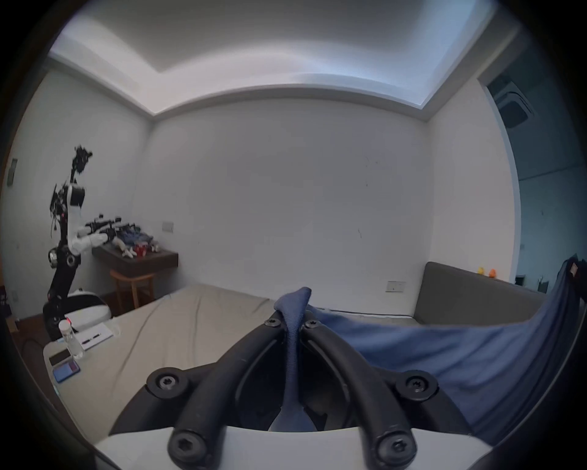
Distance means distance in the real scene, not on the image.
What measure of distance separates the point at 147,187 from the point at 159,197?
298 mm

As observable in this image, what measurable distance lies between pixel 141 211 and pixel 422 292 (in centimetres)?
298.6

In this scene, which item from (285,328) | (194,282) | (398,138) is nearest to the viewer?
(285,328)

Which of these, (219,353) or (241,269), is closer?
(219,353)

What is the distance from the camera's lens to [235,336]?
0.804 metres

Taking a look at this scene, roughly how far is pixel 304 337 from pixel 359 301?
140.1 centimetres

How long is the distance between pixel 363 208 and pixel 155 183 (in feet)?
6.960

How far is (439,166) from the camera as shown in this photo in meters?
1.075

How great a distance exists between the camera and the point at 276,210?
4.403 feet

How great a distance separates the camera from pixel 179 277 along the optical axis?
1.474m

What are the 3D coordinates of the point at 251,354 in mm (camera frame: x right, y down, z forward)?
(-18, 49, 60)

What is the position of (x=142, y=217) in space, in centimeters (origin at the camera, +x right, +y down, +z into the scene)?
(-176.8, -21.9, 152.2)

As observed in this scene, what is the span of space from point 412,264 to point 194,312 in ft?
5.476

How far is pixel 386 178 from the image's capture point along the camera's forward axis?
1232 millimetres

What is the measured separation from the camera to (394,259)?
124.3 centimetres

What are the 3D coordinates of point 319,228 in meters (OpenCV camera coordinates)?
(0.191, -0.054, 1.310)

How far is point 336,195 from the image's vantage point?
128.7 cm

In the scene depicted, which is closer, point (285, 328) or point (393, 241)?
point (285, 328)

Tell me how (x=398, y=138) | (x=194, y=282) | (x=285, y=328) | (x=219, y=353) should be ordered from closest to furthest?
(x=285, y=328) < (x=219, y=353) < (x=398, y=138) < (x=194, y=282)

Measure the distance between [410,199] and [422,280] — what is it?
2.292ft

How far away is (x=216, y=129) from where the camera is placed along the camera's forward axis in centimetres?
138.3

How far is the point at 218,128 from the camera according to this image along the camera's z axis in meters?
1.381
